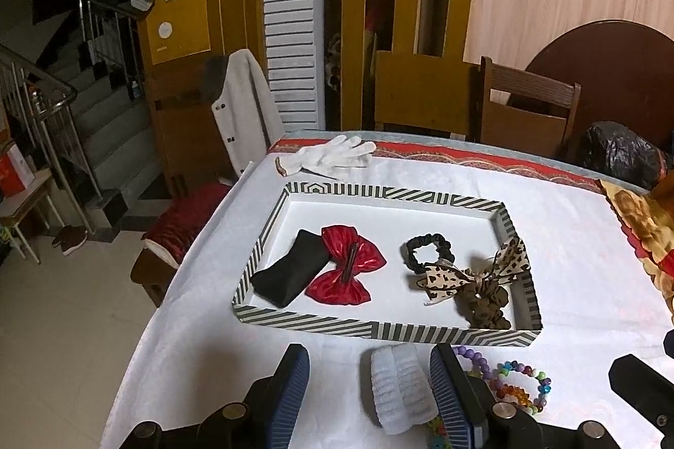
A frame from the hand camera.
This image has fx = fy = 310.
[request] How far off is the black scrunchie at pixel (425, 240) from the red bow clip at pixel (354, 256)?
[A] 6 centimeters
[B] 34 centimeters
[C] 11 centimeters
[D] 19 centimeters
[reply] [C]
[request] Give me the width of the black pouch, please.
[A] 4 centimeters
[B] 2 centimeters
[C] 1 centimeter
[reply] [A]
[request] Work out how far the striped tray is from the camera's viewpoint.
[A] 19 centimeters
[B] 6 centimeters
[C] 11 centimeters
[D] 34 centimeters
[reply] [D]
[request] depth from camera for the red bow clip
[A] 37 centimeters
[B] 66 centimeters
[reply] [A]
